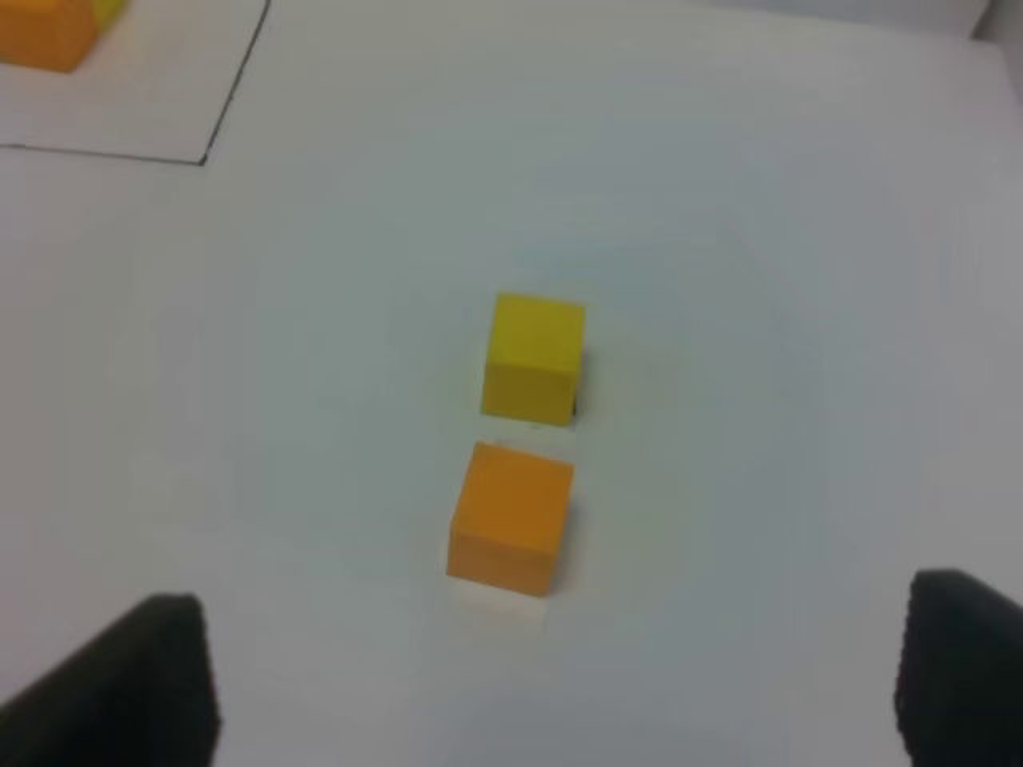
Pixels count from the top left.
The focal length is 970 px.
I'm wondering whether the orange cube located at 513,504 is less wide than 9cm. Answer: Yes.
